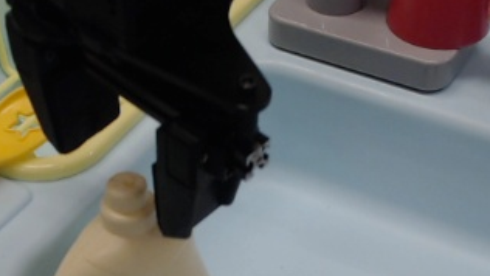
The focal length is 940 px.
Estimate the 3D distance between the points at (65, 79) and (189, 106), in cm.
6.1
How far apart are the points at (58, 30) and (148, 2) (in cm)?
5.0
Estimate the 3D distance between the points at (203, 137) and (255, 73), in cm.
2.2
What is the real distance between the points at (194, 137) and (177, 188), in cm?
2.2
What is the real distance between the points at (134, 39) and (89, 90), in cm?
6.5
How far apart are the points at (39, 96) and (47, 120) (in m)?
0.01
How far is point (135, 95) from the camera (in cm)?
27.2
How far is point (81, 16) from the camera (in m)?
0.26
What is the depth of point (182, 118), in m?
0.25
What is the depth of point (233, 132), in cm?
25.2
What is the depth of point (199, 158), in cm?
25.5
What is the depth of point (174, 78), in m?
0.24
